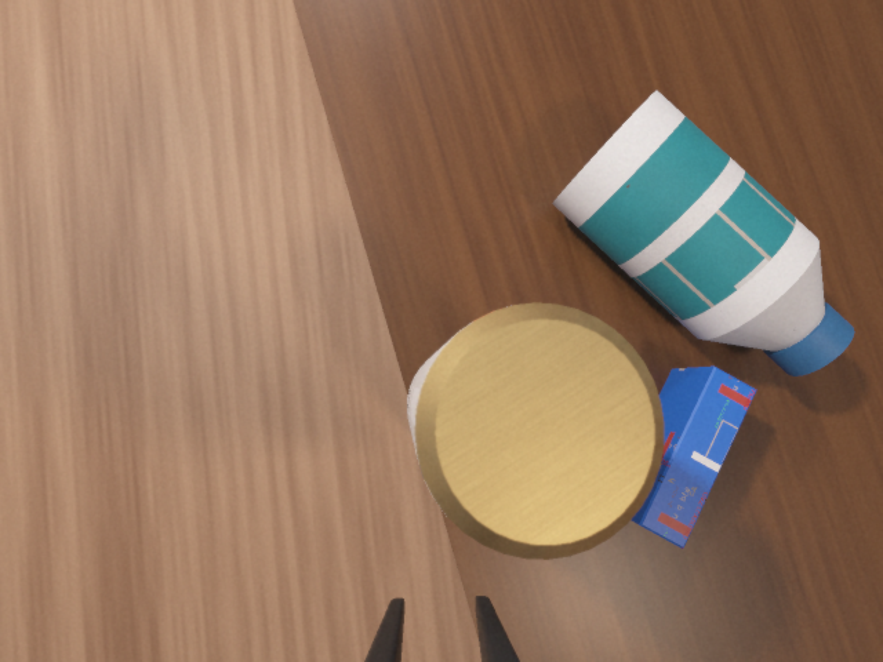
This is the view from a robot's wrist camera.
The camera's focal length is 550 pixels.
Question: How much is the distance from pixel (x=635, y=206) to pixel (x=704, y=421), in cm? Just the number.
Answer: 8.8

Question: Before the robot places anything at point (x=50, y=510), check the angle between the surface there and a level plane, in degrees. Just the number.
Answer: 0

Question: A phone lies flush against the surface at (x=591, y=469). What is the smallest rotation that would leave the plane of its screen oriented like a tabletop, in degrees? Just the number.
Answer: 0

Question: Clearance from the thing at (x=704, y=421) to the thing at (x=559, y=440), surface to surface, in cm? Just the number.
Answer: 4.8

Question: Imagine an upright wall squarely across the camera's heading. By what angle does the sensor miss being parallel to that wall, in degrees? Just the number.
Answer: 83

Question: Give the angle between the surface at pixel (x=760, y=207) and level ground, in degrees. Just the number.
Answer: 20

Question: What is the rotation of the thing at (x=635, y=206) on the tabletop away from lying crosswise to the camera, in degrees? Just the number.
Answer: 43

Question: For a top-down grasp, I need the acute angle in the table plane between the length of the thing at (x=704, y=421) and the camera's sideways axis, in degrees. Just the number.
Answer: 61

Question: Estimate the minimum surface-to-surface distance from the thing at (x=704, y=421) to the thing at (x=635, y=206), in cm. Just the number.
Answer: 1.1

